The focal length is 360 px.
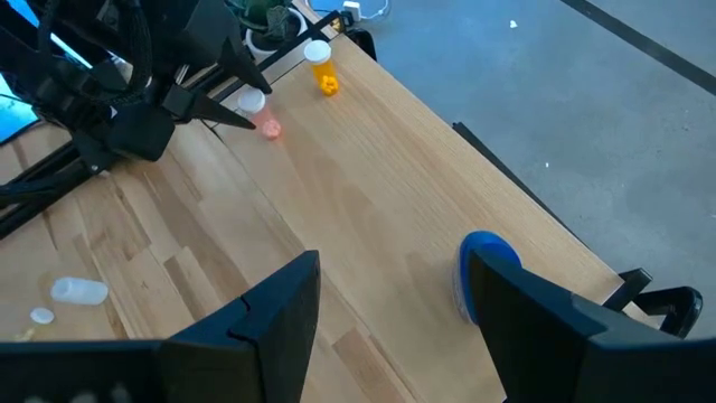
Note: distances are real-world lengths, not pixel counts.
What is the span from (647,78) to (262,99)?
5.526 feet

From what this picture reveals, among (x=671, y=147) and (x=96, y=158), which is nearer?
(x=96, y=158)

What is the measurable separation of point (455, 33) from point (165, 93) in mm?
1614

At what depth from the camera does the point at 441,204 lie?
0.355 m

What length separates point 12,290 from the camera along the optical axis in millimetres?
547

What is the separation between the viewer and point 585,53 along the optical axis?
1.510m

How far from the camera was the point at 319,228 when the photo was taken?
36.2 cm

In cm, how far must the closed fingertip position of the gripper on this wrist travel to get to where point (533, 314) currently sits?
4.4

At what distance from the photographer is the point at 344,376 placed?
44.8 cm

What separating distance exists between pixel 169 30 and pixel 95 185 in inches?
17.37

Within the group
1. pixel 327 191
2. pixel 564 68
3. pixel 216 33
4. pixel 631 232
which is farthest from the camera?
pixel 564 68

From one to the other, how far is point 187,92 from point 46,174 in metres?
0.492

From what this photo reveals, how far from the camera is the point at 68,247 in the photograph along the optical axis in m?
0.561

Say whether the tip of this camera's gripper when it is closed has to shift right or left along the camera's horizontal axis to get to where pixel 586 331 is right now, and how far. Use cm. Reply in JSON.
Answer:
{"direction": "right", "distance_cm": 2.7}

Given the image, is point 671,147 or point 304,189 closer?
point 304,189

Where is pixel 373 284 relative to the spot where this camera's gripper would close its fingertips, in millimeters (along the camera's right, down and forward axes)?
(-3, 58, 227)

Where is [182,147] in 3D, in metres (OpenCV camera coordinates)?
(-0.304, -0.092, 0.601)

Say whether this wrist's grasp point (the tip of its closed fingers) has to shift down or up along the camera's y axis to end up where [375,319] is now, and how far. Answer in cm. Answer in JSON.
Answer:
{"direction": "down", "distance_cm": 8.7}

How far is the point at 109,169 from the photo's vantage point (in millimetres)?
604

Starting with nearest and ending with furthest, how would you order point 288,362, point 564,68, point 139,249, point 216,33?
point 288,362 → point 216,33 → point 139,249 → point 564,68

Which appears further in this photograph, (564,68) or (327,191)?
(564,68)

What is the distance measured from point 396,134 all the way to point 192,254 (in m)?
0.353

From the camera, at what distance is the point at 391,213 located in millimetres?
359

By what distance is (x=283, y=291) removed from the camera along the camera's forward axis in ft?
0.251

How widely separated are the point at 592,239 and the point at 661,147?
462mm

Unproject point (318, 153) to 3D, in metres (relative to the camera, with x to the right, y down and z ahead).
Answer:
(-0.050, -0.053, 0.393)

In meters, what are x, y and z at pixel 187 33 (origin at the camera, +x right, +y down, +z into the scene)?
(-0.141, -0.135, 0.285)
